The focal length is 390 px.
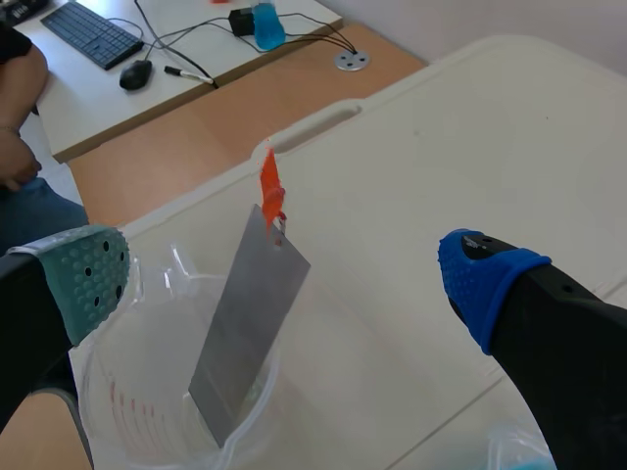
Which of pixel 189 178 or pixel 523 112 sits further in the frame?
pixel 189 178

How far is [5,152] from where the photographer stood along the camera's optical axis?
79.1cm

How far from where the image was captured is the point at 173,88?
0.80m

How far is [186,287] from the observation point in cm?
30.1

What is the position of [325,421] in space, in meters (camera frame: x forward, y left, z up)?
(0.235, -0.004, -0.116)

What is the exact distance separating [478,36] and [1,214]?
41.26 inches

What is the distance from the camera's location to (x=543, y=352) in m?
0.08

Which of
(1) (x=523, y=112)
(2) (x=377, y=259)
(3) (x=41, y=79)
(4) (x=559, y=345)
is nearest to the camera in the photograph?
(4) (x=559, y=345)

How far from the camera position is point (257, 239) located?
174mm

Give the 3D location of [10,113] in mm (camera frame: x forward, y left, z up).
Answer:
(802, 656, 254)

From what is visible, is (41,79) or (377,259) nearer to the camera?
(377,259)

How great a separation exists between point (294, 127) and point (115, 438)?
0.998 ft

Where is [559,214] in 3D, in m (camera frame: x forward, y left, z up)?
(0.291, -0.184, 0.014)

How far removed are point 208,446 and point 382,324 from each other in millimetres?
135

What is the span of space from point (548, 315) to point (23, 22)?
1488 millimetres

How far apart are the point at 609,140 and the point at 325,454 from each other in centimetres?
33.8

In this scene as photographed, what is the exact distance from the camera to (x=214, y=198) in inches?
13.34

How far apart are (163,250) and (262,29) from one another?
0.68 meters

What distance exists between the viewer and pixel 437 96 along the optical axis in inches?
14.98

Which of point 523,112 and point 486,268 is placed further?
point 523,112

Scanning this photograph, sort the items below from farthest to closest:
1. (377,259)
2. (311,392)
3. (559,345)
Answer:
(377,259), (311,392), (559,345)

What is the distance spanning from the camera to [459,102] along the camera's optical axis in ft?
1.22

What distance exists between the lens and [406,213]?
311 mm
